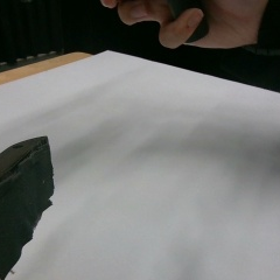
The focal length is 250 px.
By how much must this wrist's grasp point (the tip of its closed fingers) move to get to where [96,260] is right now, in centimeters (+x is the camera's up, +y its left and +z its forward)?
(-7.9, 4.4, 6.8)

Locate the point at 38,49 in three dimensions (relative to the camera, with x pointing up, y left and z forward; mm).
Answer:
(803, 905, 2263)

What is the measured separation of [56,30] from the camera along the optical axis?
2.319m

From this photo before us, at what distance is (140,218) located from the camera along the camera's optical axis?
8.49 inches

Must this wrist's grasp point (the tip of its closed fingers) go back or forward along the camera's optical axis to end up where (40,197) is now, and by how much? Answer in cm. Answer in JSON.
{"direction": "back", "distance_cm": 2.7}

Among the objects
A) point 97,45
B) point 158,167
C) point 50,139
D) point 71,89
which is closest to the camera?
point 158,167

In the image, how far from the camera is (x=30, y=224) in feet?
0.264

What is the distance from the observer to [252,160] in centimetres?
29.8

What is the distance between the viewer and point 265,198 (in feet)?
0.807

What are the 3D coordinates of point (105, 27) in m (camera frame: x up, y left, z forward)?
(0.508, 0.155, 1.145)

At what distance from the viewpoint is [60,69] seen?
503 mm

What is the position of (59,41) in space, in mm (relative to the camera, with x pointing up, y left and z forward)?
(922, 757, 2380)

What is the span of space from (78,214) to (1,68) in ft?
7.357

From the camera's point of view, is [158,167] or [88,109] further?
[88,109]

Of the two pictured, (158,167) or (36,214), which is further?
(158,167)

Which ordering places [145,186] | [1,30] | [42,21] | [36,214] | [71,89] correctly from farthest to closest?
[42,21] > [1,30] > [71,89] > [145,186] > [36,214]

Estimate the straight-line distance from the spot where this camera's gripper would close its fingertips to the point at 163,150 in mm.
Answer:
187

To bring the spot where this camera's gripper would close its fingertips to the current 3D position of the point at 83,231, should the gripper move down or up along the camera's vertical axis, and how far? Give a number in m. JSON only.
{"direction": "down", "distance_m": 0.065}

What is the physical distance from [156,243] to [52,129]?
0.197 meters

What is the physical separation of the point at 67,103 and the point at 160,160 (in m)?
0.182

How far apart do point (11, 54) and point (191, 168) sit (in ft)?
7.470

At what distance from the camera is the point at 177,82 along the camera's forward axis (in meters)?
0.493

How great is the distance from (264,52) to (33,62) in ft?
7.830

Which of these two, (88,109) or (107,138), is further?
(88,109)

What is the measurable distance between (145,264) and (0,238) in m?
0.139

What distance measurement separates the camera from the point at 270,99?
1.498 ft

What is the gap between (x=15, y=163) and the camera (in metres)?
0.075
